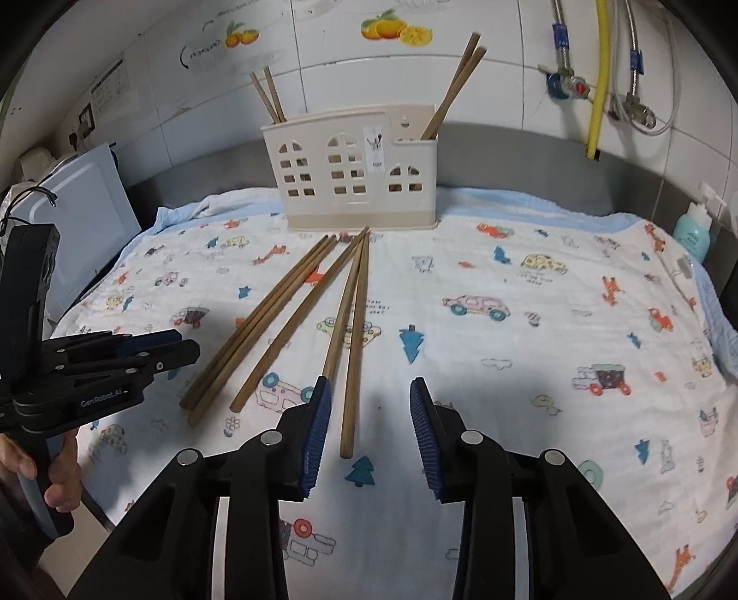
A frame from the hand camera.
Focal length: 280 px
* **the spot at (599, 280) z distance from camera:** 22.8cm
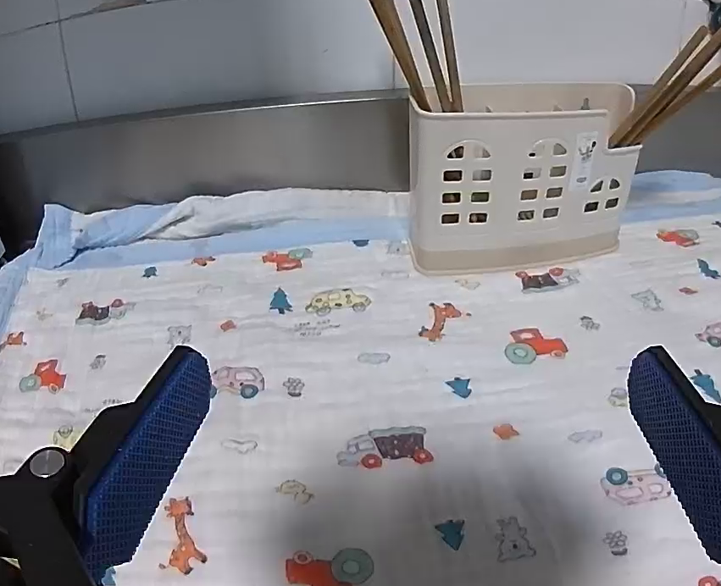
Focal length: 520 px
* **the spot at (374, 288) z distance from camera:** 42.1cm
